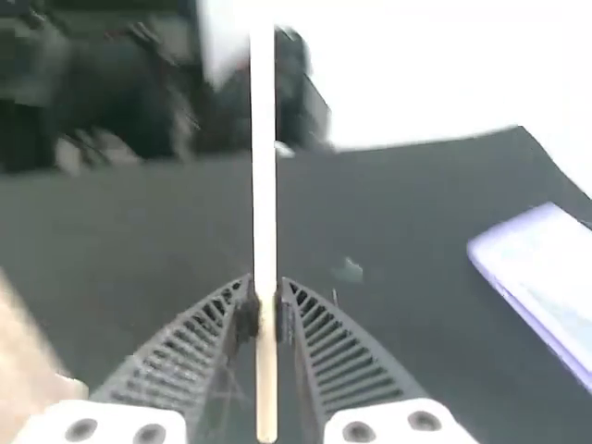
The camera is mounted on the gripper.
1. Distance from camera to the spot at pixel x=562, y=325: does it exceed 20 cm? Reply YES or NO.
YES
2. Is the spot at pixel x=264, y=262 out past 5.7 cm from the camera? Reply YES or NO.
YES
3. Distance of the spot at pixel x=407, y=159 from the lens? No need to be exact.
43 cm
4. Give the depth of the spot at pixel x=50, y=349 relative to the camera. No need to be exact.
31 cm
